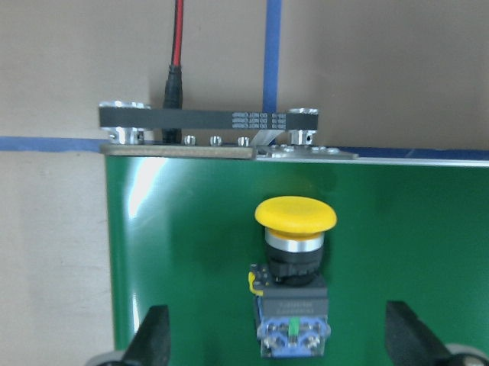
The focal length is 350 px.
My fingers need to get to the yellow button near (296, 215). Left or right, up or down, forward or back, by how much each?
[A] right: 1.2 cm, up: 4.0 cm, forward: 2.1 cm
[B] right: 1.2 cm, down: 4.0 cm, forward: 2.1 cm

[A]

